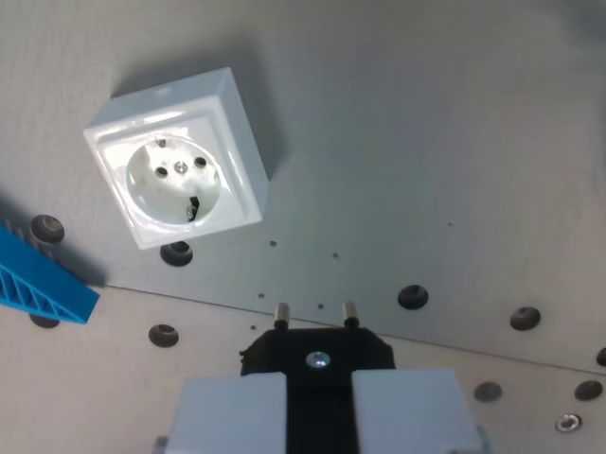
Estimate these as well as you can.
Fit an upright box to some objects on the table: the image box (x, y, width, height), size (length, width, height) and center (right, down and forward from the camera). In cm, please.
white power socket: [84, 68, 185, 181]; [6.1, 6.1, 5.1]; [-5.4, -3.4, 27.1] cm

